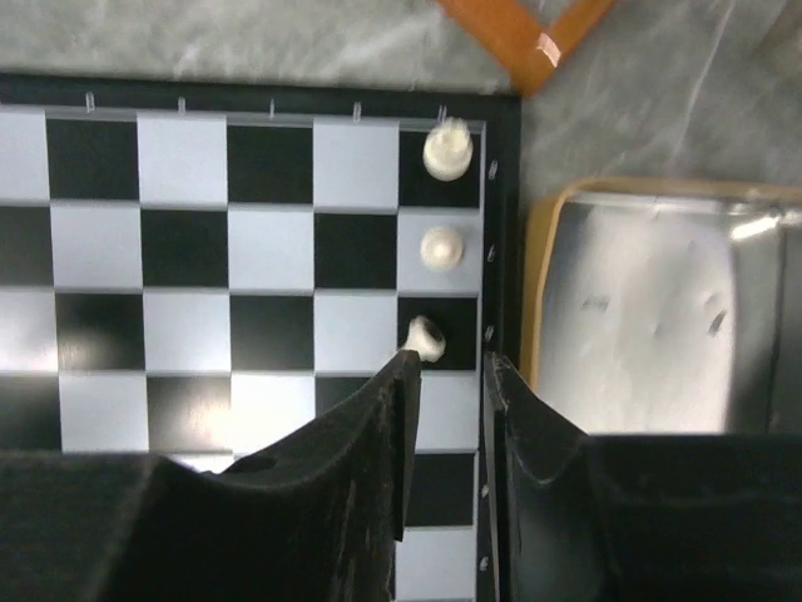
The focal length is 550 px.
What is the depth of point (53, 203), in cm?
19.6
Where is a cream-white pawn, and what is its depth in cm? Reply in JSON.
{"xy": [427, 332], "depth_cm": 21.2}
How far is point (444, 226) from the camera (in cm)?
20.9
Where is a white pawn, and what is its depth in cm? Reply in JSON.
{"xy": [441, 247], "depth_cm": 20.4}
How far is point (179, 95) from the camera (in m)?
0.196
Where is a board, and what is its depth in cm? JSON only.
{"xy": [183, 282], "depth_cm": 20.2}
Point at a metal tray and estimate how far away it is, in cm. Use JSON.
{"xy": [696, 279], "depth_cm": 23.4}
